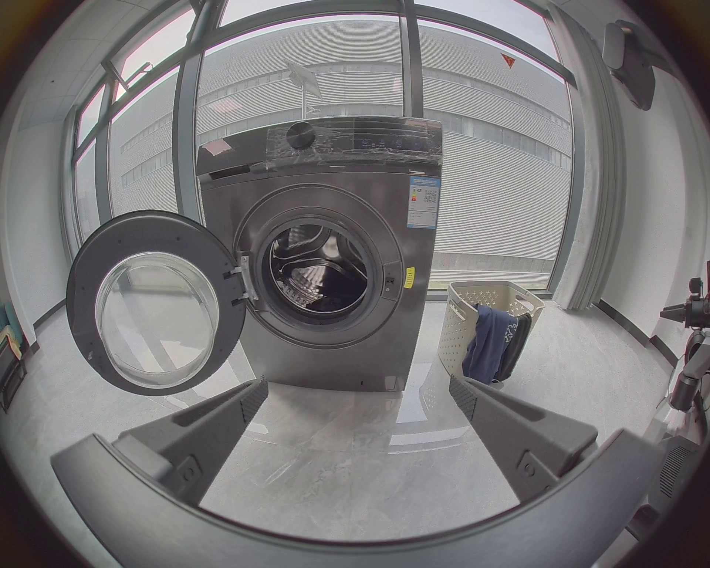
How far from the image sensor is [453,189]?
105.3 cm

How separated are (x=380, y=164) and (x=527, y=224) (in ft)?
4.87

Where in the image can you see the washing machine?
[325, 259]

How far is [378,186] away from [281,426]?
763 millimetres

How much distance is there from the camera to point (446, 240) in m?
1.19

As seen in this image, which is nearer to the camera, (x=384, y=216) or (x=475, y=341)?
(x=384, y=216)

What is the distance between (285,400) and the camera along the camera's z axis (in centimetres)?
62.8

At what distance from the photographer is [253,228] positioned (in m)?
0.43

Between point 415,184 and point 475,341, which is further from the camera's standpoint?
point 475,341

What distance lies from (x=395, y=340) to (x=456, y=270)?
100.1cm

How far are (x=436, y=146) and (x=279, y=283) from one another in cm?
55.0

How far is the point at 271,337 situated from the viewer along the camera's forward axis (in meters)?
0.57

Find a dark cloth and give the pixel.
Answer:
(337,297)

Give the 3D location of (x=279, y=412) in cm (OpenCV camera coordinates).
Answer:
(-27.1, 46.3, 57.9)

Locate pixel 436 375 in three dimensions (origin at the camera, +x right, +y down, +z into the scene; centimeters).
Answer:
(34.5, 39.1, 73.1)

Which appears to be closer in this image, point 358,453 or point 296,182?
point 296,182

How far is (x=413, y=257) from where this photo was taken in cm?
43.4

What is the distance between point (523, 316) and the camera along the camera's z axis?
542mm

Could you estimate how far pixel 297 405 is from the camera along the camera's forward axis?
614 millimetres
